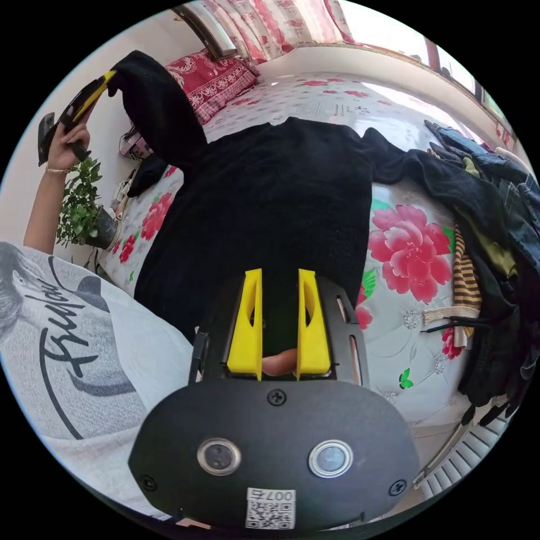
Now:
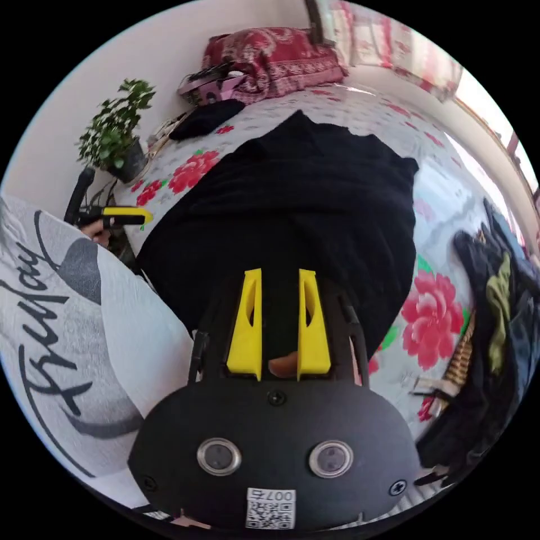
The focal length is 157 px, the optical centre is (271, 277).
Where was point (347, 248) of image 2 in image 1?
[292, 221]
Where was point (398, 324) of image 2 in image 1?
[372, 266]
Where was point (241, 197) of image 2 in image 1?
[195, 220]
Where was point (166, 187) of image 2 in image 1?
[140, 237]
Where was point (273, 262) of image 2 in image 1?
[233, 260]
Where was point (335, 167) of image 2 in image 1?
[264, 161]
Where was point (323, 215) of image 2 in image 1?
[262, 204]
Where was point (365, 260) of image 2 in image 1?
[312, 223]
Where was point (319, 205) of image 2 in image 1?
[257, 197]
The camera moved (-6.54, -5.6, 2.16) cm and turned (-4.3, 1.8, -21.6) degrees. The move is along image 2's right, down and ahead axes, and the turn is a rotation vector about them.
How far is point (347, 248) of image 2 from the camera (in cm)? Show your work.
Same point in image 1: (292, 221)
Lens distortion: too large to triangulate
Depth by eye: about 26.0 cm
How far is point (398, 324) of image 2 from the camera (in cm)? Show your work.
Same point in image 1: (372, 266)
Lens distortion: too large to triangulate
Depth by eye: about 22.4 cm
